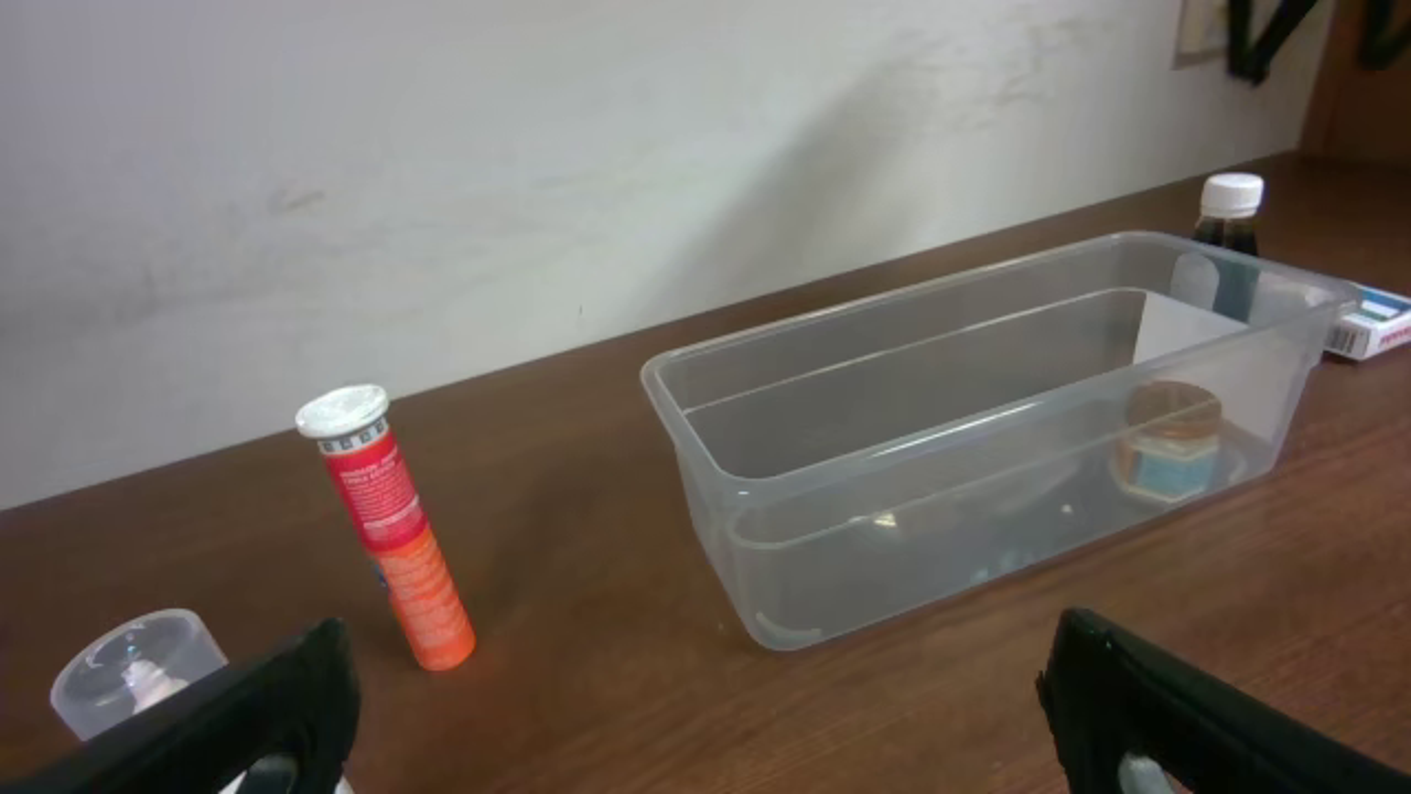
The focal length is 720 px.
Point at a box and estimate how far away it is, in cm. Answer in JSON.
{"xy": [845, 462], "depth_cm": 26.8}
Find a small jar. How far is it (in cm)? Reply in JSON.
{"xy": [1169, 444], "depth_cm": 33.4}
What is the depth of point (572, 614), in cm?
35.5
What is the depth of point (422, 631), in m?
0.32
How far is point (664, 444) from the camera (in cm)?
48.5
